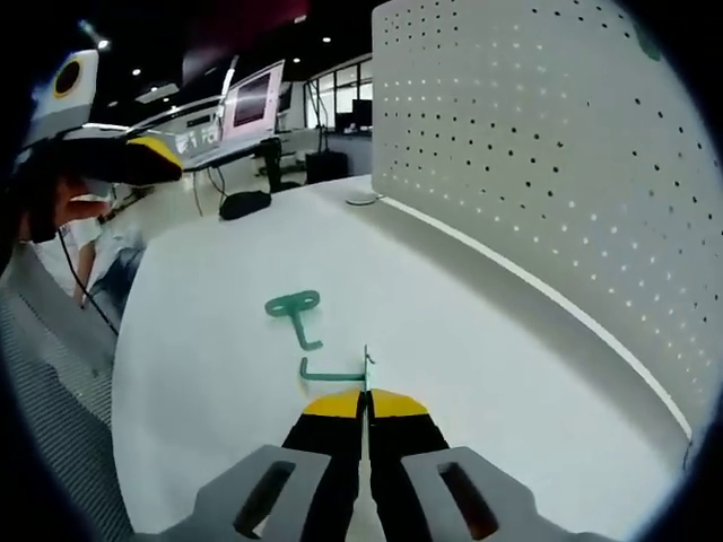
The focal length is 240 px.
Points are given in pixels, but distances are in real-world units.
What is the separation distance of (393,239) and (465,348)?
6.52 inches

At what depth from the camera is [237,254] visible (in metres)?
0.26

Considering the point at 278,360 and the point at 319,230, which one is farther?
the point at 319,230

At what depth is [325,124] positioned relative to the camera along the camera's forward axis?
15.821ft

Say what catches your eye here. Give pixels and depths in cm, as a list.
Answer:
- loose hook (296, 311): 18.5 cm
- pegboard (542, 147): 15.3 cm

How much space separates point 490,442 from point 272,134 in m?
0.72

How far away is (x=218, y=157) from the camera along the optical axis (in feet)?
1.37

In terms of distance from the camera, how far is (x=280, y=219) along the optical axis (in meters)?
0.34

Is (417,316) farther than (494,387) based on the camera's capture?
Yes

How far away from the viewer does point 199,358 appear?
0.480 feet

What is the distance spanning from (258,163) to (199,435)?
15.503ft

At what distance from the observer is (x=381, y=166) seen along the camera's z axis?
36.8 cm

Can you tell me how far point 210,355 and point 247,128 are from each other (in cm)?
70.6

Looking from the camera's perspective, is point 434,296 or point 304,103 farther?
point 304,103

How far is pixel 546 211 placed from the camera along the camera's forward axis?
179 mm

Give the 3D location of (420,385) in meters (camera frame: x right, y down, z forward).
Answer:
(0.035, 0.068, 0.139)

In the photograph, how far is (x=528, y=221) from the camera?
0.20 metres

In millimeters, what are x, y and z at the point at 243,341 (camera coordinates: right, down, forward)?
(-94, 48, 164)
